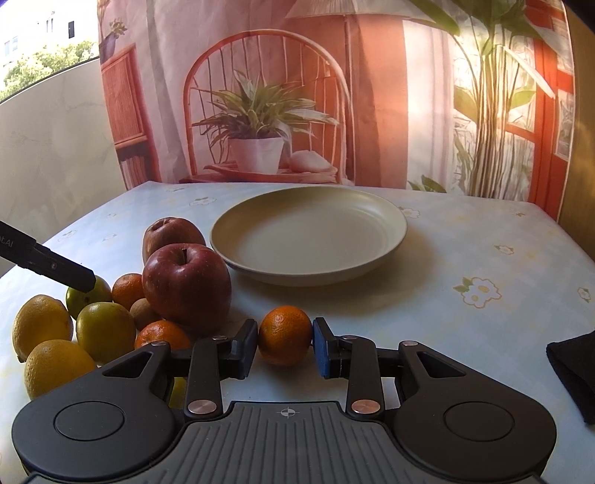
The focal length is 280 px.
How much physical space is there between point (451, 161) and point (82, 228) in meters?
0.72

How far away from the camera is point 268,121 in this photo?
53.6cm

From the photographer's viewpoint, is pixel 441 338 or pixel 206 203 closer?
pixel 441 338

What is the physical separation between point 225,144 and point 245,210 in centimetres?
36.7

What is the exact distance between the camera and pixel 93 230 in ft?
1.31

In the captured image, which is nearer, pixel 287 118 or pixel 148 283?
pixel 148 283

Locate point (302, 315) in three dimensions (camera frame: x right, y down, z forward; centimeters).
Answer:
(0.9, 2.7, 13.7)

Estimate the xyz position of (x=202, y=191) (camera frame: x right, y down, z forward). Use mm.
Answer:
(-152, -127, 484)

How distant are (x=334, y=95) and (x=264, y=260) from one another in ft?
1.28

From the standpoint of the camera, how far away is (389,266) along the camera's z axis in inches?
9.33

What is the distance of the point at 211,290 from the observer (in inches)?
6.71

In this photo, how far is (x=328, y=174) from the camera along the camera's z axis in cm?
56.0

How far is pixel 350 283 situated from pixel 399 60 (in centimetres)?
44.3

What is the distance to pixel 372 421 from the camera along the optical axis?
5.3 centimetres

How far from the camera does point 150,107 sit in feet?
1.98

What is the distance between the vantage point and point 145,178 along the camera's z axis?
29.19 inches

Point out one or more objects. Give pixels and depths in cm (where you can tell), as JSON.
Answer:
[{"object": "empty beige plate", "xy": [386, 227], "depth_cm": 27.2}, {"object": "black cloth", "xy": [572, 372]}]

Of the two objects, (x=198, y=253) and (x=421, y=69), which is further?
(x=421, y=69)
